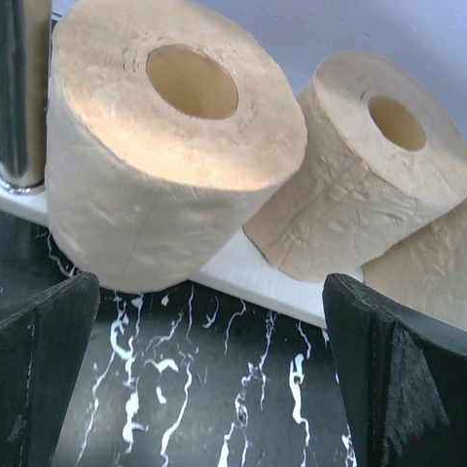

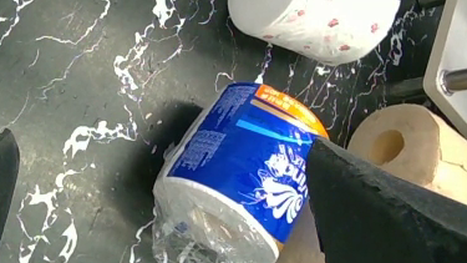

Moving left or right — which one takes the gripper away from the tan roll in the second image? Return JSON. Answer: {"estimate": "left"}
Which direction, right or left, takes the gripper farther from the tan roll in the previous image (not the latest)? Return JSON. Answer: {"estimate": "left"}
